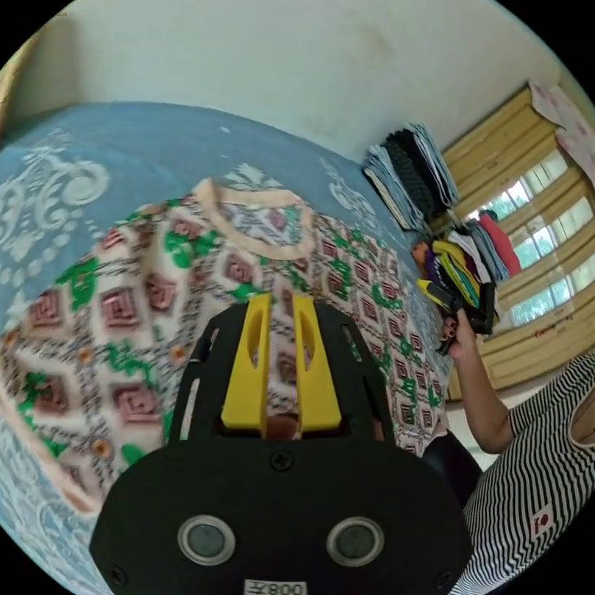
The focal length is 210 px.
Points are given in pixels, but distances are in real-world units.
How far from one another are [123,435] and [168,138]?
0.413 metres

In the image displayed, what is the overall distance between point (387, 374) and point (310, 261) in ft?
0.726

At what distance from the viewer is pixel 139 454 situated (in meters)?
0.097

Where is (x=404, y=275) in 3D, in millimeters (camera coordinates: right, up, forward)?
(302, 63, 536)

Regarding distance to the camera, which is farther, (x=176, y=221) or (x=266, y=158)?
(x=266, y=158)

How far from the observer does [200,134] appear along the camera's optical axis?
0.290 m

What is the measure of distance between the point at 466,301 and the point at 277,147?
76.4 cm

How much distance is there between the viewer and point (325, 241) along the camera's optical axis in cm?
35.6

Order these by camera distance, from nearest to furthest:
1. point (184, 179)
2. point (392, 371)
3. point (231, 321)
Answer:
point (231, 321)
point (184, 179)
point (392, 371)

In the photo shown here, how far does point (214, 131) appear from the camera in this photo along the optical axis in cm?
31.9

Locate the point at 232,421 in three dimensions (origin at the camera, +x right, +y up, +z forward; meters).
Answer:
(-0.021, -0.041, 0.058)

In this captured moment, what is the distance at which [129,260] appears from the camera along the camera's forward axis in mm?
146

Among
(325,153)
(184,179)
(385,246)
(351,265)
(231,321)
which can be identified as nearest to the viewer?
(231,321)

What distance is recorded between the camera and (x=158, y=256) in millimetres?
169

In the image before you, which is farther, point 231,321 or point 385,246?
point 385,246

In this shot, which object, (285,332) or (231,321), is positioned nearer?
(231,321)

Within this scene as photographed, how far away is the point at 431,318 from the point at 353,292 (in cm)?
37.3

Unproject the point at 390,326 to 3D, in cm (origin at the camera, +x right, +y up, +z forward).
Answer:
(17.9, -5.4, 37.0)

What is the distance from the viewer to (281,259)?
275mm

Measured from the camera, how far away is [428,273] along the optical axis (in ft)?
2.093

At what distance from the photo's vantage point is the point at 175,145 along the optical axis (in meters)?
0.247

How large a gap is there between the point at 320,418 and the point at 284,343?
6.48 inches

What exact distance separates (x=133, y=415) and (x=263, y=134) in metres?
0.596
